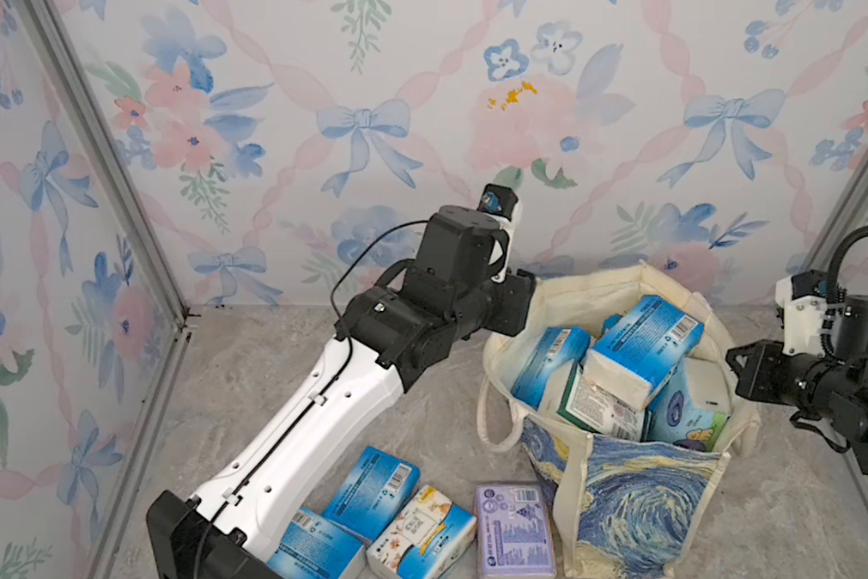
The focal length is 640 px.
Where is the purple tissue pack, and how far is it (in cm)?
(512, 511), 91.1 cm
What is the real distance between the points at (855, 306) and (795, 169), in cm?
55.8
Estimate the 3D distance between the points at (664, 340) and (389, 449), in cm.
47.0
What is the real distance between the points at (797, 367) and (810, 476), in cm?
43.2
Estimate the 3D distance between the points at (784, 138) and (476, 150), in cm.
48.2
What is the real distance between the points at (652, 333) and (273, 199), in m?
0.67
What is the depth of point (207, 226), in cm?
112.7
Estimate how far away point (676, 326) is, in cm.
81.6
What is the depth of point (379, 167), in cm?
104.6
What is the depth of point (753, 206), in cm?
109.9
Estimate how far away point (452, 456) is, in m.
1.04
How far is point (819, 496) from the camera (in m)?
0.99
